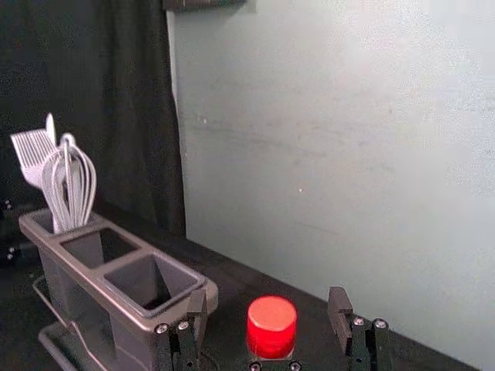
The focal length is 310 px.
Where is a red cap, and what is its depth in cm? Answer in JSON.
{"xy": [271, 325], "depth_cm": 17.2}
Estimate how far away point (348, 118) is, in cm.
66.1
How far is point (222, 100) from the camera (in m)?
0.851
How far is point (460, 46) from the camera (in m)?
0.515
